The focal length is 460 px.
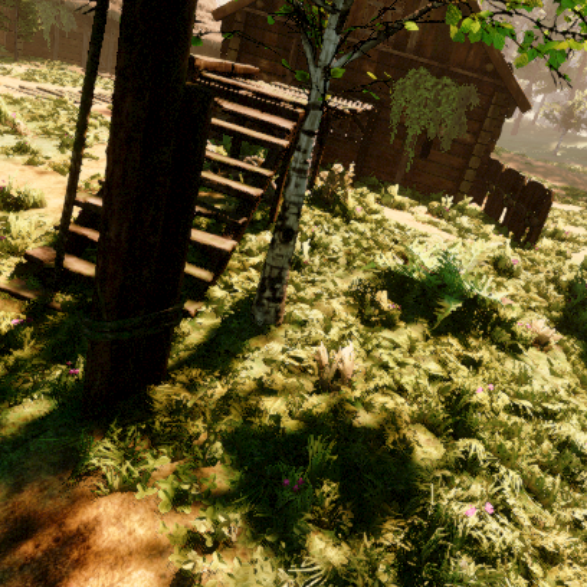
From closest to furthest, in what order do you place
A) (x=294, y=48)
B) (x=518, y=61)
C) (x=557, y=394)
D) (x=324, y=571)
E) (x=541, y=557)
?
(x=324, y=571)
(x=518, y=61)
(x=541, y=557)
(x=557, y=394)
(x=294, y=48)

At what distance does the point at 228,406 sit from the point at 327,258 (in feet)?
8.64

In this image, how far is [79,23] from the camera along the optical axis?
83.6 ft

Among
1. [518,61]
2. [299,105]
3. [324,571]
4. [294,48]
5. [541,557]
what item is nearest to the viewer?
[324,571]

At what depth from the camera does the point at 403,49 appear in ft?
40.8

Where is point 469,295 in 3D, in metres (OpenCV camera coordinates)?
(2.05, 0.01, 5.19)

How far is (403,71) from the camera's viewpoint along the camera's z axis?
12.4 meters

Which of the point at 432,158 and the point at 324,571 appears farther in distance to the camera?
the point at 432,158

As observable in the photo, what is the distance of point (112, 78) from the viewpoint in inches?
905

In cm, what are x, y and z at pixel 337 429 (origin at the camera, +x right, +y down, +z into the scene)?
(33, 94, 336)

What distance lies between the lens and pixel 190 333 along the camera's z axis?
416 centimetres

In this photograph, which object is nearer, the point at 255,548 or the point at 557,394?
the point at 255,548

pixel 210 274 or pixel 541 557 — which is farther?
pixel 210 274

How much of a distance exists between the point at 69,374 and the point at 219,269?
1711 mm

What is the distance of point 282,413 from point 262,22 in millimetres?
12685

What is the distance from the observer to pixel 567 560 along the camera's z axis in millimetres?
2803

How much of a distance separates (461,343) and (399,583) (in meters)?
2.52

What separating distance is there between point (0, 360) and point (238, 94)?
3825 mm

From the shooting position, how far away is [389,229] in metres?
6.73

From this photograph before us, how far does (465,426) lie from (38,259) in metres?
4.08

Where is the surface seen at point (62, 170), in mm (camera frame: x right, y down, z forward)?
(-3496, -1923, 7202)

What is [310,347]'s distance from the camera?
4205 mm

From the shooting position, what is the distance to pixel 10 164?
23.5 ft
